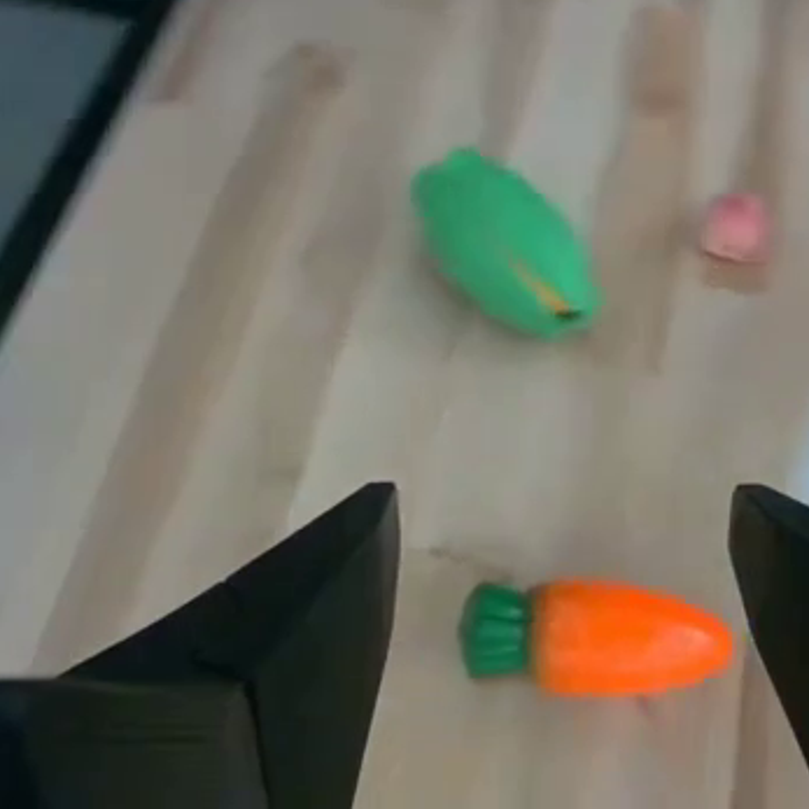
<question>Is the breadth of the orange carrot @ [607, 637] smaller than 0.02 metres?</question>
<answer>No.</answer>
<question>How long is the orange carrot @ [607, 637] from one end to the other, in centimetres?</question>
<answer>9.0 centimetres.</answer>
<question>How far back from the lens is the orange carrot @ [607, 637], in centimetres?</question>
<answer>24.4 centimetres.</answer>
